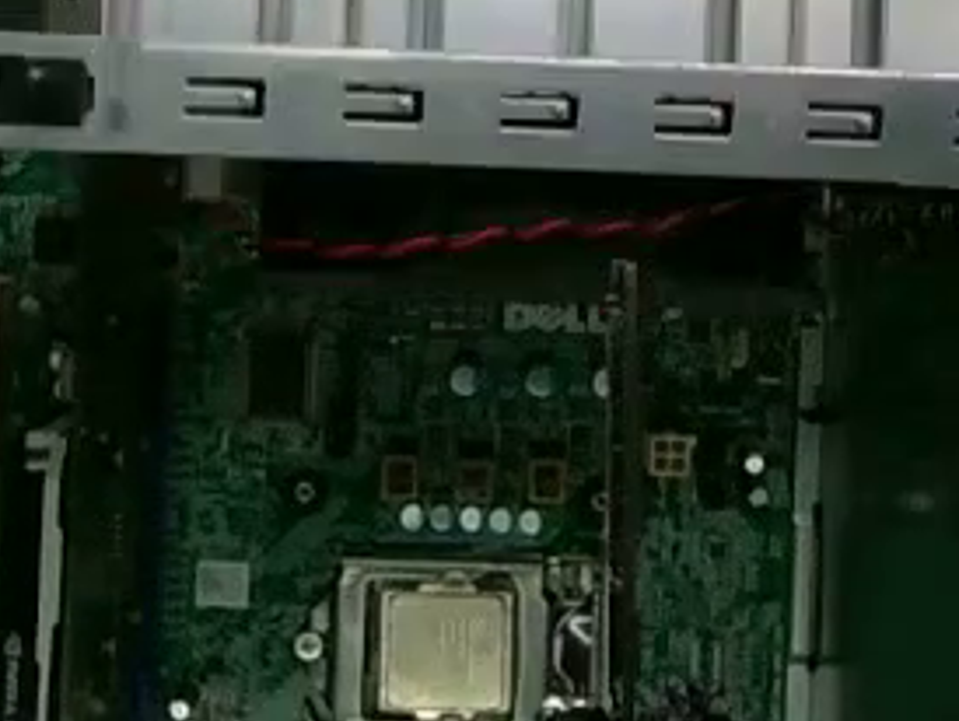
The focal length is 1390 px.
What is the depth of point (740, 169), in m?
0.201
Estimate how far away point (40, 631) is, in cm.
27.7
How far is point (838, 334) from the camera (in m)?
0.355
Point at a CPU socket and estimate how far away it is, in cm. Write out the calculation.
Location: (439, 638)
Endpoints: (334, 651), (544, 651)
Span in the image = 544 - 334 = 210 px
Real span ≈ 5.2 cm
Distance = focal length * real span / span in the image = 1390 * 5.2 / 210 = 34.4 cm
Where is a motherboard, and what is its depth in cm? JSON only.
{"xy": [236, 533], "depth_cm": 35.0}
